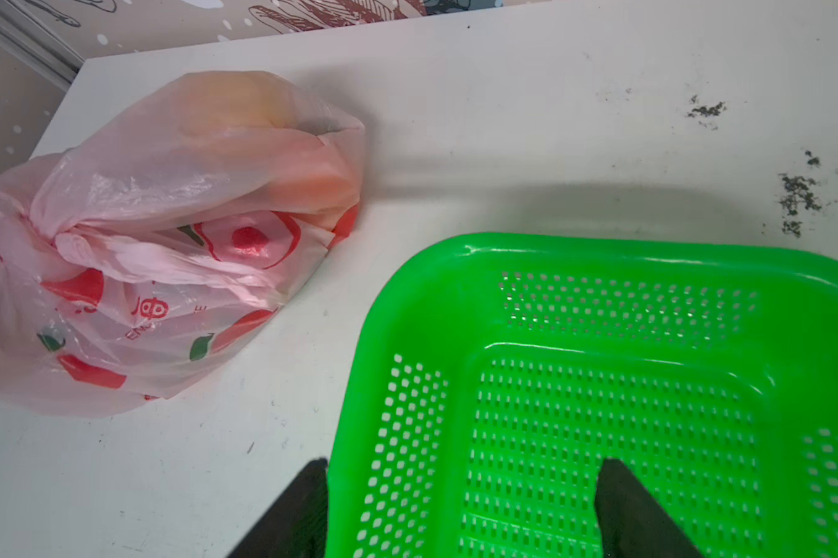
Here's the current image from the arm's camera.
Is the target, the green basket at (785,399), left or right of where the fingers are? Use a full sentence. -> With the gripper as reference, the green basket at (785,399) sits to the right.
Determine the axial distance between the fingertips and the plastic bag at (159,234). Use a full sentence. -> In the pointing direction, the distance still to close between the jaws and the plastic bag at (159,234) is 16.6 centimetres.
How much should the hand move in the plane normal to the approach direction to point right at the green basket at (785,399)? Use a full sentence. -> To line the gripper up with the green basket at (785,399) in its own frame, it should move 18.6 centimetres right and 9.5 centimetres down.
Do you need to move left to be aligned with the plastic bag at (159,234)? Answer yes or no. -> Yes.
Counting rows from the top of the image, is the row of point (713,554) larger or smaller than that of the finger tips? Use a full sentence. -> The row number is larger for point (713,554).
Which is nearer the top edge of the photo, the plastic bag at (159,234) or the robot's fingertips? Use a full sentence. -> The plastic bag at (159,234) is closer to the top edge than the robot's fingertips.
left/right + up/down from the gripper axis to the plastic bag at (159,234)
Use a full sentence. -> To line the gripper up with the plastic bag at (159,234) in its own frame, it should move 18.9 centimetres left and 2.1 centimetres down.
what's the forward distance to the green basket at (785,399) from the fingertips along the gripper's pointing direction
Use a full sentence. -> The forward offset of the green basket at (785,399) from the gripper's fingertips along the gripper's pointing direction is 11.7 centimetres.
